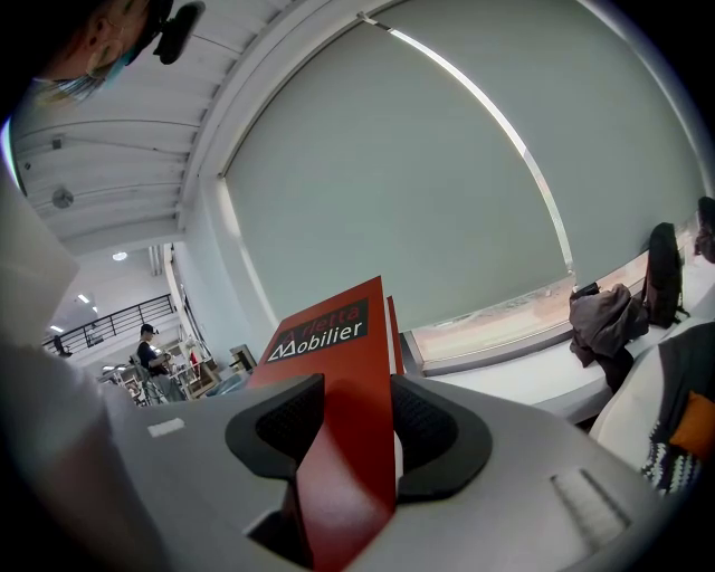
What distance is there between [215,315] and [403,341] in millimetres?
1930

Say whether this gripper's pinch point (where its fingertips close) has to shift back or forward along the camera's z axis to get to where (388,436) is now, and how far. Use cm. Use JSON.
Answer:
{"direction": "back", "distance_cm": 2.5}

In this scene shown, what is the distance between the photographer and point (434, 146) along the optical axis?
0.508 m

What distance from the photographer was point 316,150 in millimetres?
727

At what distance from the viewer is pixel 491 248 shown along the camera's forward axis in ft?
1.722

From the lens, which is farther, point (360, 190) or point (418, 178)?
point (360, 190)

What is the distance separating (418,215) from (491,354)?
2.511 ft

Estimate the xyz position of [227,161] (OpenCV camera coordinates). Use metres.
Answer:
(-1.143, -1.133, 1.047)

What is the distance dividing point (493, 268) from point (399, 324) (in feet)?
1.532

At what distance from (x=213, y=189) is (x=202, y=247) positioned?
555 mm

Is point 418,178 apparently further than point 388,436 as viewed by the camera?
Yes

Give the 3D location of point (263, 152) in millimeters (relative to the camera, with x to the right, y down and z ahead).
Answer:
(-652, -953, 885)

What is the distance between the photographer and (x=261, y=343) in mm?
1149

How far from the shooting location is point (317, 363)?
0.135 m

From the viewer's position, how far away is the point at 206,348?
2.412 meters

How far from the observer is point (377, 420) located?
9.2 cm

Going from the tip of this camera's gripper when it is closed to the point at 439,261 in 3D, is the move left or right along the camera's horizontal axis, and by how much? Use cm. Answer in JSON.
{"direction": "right", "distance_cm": 33.3}

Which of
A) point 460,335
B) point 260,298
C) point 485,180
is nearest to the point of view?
point 485,180

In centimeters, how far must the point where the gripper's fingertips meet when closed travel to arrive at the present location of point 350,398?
2.3

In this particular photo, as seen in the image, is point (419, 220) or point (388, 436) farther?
point (419, 220)

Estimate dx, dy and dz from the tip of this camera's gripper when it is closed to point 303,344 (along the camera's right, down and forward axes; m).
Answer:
(-0.045, -0.001, 0.049)

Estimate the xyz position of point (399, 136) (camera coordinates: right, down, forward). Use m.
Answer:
(0.174, -0.639, 0.550)

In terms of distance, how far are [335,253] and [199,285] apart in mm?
1944

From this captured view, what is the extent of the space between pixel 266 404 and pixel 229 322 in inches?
68.27

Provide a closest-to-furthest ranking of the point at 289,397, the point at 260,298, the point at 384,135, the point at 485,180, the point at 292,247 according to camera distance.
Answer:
the point at 289,397
the point at 485,180
the point at 384,135
the point at 292,247
the point at 260,298

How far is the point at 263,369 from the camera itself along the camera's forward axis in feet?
0.507

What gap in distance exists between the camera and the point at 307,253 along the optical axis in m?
0.924
